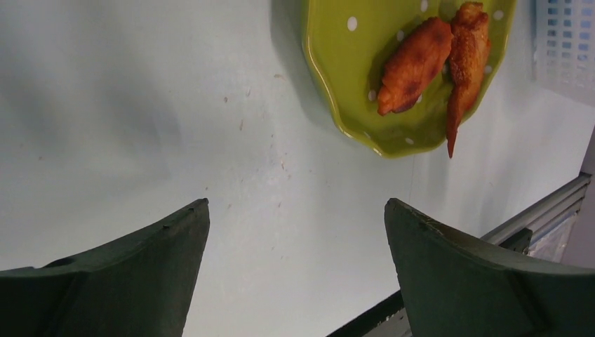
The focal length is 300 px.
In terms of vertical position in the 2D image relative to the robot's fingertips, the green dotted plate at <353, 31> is further up.
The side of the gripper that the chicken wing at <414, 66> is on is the right.
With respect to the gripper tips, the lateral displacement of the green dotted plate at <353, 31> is 4 cm to the right.
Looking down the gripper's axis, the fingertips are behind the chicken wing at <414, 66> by 9 cm.
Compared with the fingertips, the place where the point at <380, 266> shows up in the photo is lower.
